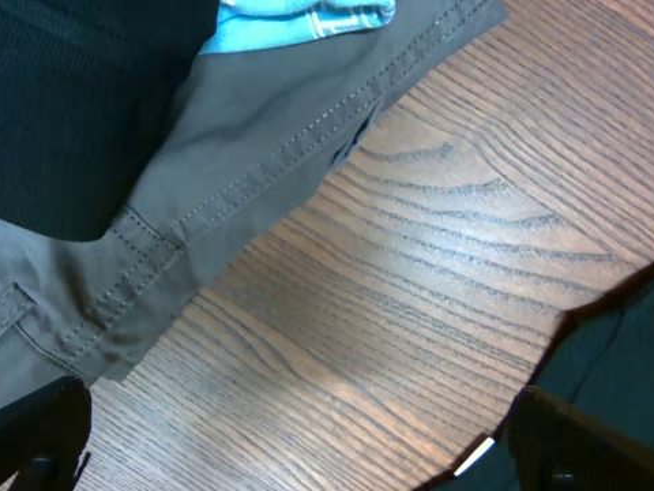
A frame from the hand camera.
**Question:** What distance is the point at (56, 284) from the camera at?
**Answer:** 14.5 centimetres, roughly.

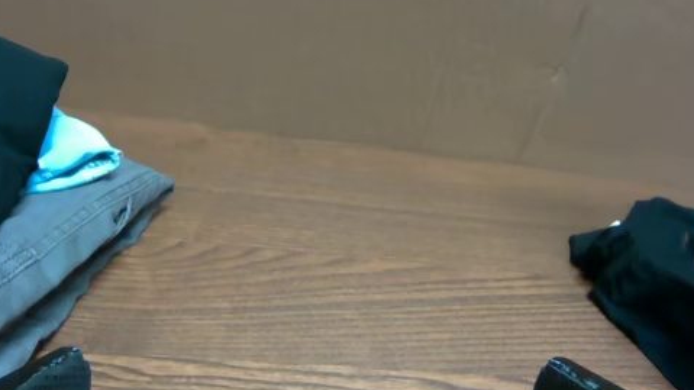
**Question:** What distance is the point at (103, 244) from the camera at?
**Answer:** 30.3 centimetres, roughly.

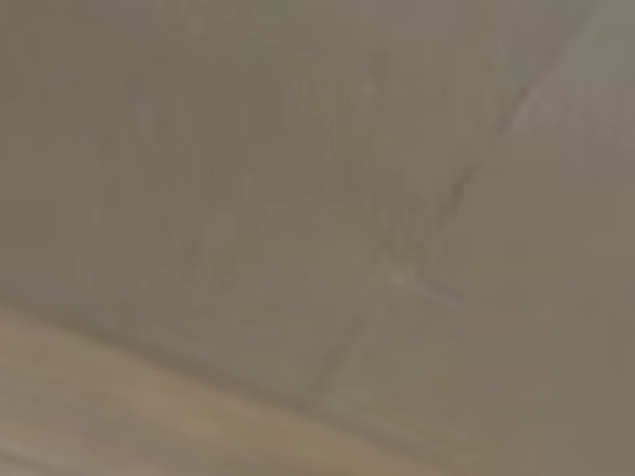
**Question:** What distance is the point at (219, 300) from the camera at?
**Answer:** 69.3 centimetres, roughly.

